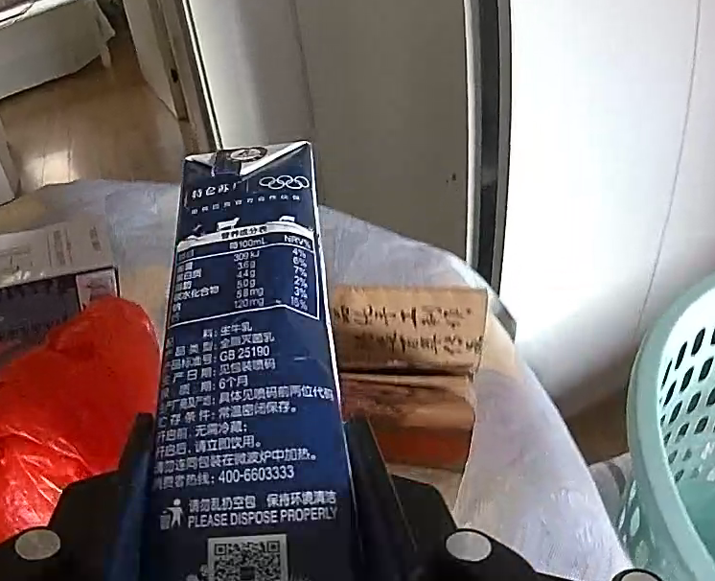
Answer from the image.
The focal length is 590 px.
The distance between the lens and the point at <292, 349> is 11.5 cm.
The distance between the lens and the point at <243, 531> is 8.9 cm.
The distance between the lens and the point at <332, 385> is 11.0 cm.
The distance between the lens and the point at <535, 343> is 81.8 cm.
